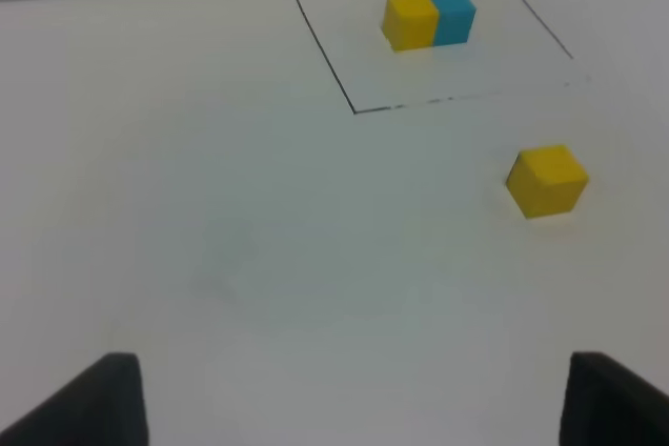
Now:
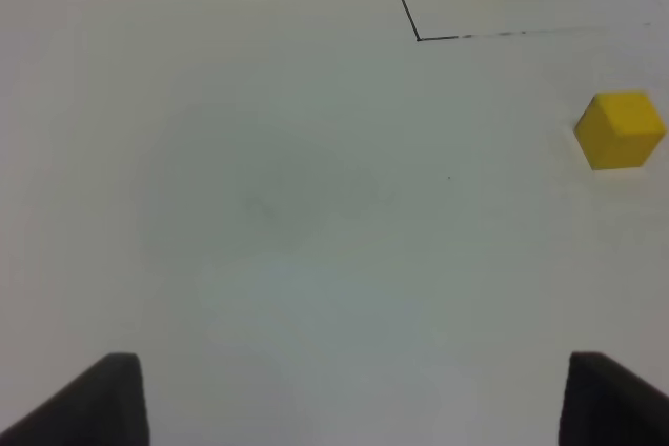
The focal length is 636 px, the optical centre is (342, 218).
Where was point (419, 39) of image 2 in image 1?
[354, 112]
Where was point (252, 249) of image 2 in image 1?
[211, 328]
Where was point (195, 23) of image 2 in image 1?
[141, 115]
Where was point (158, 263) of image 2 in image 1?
hidden
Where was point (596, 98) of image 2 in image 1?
[521, 155]
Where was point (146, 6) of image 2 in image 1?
[92, 104]
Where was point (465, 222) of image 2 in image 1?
[414, 280]
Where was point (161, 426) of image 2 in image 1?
out of view
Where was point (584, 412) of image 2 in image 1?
on the gripper
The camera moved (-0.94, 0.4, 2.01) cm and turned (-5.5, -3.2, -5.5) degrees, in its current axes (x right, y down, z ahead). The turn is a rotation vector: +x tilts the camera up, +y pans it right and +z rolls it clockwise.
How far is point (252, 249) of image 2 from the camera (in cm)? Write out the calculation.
Match in image 1: (211, 328)
Lens distortion: small
With the camera's turn undone = (211, 328) rotated by (5.5, 3.2, 5.5) degrees = (242, 254)
Shift in x = 242 - 252 = -10 px
Pixels from centre = 242 - 342 = -100 px
Depth = (focal length · move right - pixels from centre · move ahead) / shift = (636 · (-0.94) - (-100) · 2.01) / (-10) = (-597.84 - (-201)) / (-10) = -396.84 / (-10) = 39.7 cm
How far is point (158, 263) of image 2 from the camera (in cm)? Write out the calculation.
Match in image 1: hidden, so can't triangulate
Depth by eye ≈ 39.0 cm
